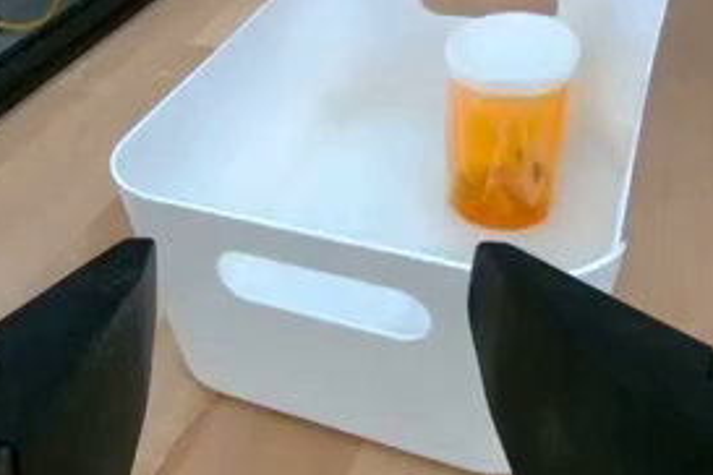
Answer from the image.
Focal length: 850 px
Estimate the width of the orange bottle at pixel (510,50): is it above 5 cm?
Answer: No.
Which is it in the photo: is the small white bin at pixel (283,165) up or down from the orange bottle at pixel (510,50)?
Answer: Down.
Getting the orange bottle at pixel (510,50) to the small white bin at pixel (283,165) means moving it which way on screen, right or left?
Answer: Left.
